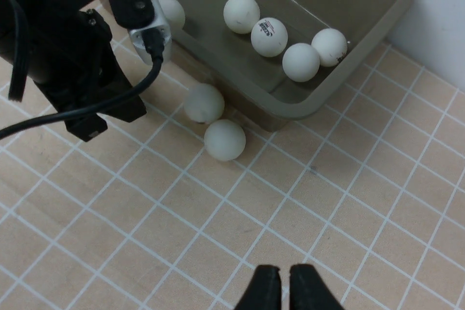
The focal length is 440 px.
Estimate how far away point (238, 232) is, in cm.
41.2
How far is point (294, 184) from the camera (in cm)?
44.1
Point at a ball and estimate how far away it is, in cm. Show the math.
Pixel: (330, 40)
Endpoints: (318, 52), (346, 39)
Apparent span = √((346 - 318)² + (52 - 39)²) = 31 px
Real span ≈ 3.3 cm
Depth = focal length × real span / apparent span = 440 × 3.3 / 31 = 46.8 cm
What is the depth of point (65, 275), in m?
0.371
